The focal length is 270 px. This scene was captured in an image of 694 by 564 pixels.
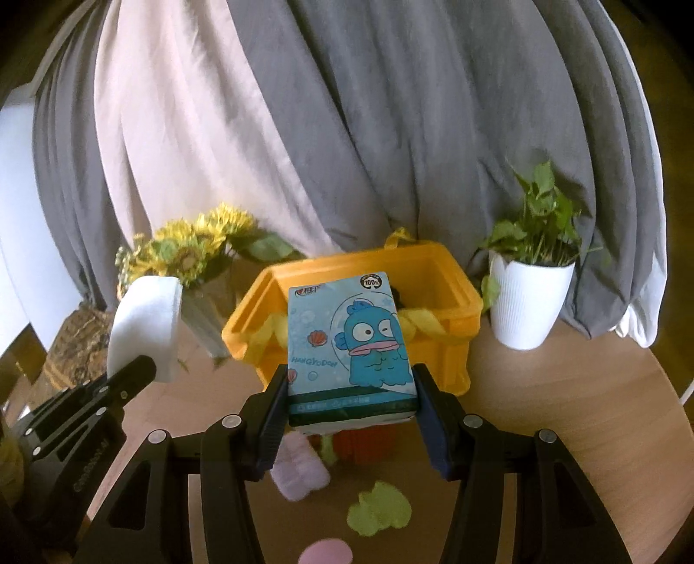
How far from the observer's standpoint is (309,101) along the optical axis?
32.6 centimetres

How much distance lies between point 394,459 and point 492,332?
0.878ft

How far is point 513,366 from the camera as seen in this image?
33.8 cm

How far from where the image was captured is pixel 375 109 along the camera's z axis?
337 mm

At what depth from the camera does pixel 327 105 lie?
32.6 centimetres

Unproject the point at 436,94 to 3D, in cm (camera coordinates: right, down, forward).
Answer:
(11.7, -28.0, 27.4)

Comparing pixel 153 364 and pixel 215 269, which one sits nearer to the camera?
pixel 153 364

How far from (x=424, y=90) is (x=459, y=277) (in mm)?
267

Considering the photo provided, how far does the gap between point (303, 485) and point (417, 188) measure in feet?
1.511

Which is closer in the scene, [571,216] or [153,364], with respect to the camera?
[153,364]

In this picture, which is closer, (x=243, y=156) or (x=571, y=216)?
(x=571, y=216)

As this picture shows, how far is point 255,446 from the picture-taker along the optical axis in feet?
0.215

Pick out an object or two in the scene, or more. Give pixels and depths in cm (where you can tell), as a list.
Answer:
- blue tissue pack (347, 334): 11.4 cm
- white potted plant (525, 303): 30.8 cm
- wooden table (564, 403): 25.7 cm
- pink disc (325, 552)
- basket (438, 269): 36.2 cm

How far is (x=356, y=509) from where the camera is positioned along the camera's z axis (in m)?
0.199

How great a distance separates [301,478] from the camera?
0.223 meters

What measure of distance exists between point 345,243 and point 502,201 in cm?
33.2

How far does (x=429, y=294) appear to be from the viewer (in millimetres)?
420

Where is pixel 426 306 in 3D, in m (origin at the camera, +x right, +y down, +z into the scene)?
(0.124, 0.011, 0.431)
